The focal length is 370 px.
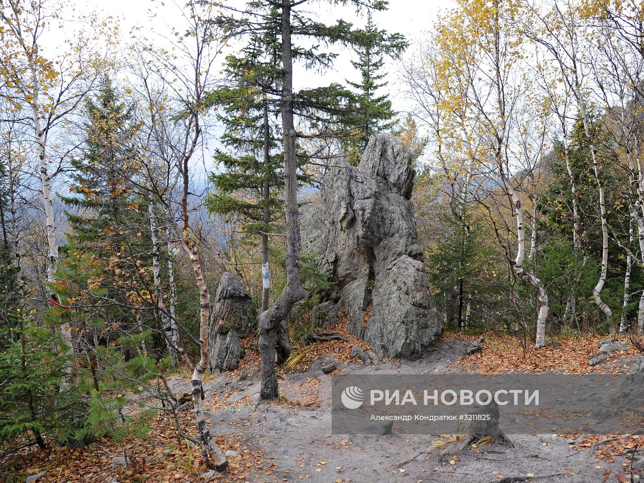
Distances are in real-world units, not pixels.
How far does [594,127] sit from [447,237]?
5130 millimetres

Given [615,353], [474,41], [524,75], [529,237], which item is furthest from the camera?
[529,237]

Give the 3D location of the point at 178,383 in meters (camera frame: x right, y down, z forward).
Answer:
(-4.83, 4.77, 12.68)

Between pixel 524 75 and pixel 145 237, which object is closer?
pixel 524 75

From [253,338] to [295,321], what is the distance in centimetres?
150

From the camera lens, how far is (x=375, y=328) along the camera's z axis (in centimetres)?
1067

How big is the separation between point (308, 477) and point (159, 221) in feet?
25.4

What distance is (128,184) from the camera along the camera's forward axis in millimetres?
6150

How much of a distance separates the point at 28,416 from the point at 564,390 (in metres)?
8.09

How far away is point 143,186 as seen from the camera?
16.1ft

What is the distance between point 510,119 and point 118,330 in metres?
9.22

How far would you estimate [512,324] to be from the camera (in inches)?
452

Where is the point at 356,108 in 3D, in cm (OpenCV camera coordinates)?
(83, -318, 894)

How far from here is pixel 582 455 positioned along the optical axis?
176 inches

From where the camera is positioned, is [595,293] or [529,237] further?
[529,237]

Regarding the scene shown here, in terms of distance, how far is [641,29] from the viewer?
705cm

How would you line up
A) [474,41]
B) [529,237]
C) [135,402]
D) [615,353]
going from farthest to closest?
[529,237]
[474,41]
[615,353]
[135,402]

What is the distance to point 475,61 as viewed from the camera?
8844 mm

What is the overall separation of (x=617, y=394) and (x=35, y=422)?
321 inches

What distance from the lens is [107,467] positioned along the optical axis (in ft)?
16.8

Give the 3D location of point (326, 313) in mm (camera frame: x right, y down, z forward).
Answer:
(174, 2425, 12553)

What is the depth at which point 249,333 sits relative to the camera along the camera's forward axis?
12.6 m

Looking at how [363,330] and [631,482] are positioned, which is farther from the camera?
[363,330]
